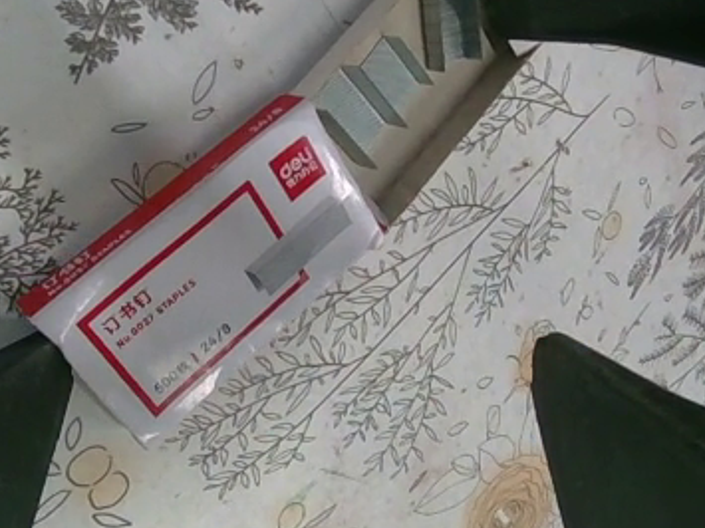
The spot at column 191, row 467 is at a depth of 175 millimeters.
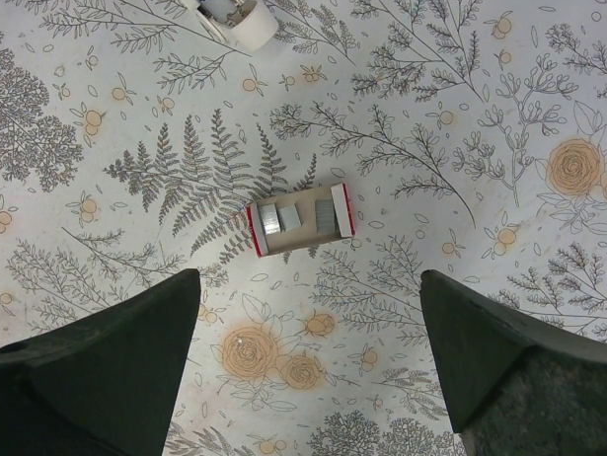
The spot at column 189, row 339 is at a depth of 137 millimeters.
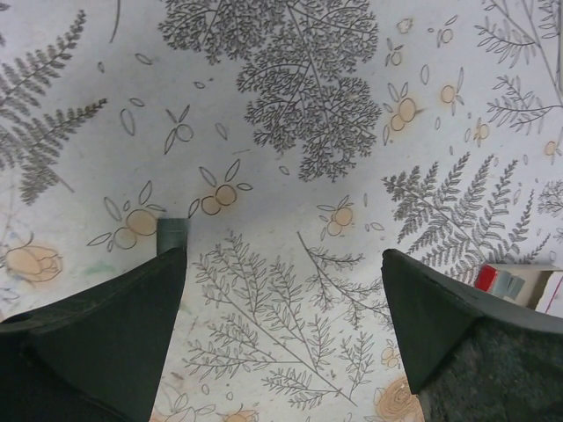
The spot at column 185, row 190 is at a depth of 146 millimeters.
